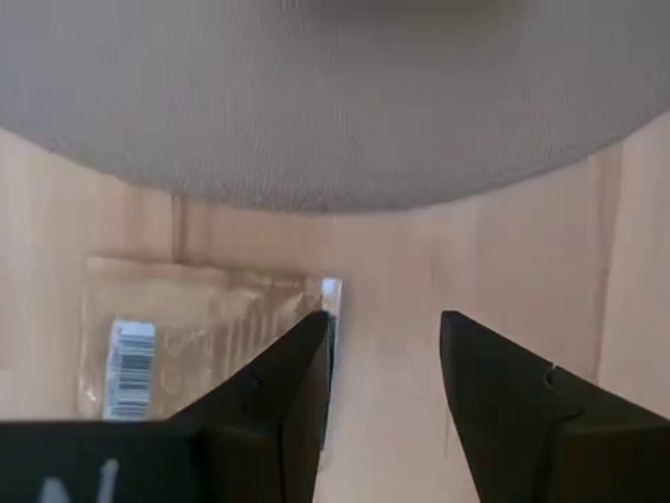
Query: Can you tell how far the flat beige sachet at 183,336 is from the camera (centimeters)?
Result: About 13.2 cm.
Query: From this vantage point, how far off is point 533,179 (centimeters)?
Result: About 13.6 cm.
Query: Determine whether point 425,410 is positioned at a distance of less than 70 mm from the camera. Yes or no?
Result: No.
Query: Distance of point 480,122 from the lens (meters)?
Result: About 0.133 m.
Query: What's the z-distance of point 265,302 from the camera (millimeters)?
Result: About 133 mm.
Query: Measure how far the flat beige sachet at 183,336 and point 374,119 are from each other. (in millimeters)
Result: About 84 mm.
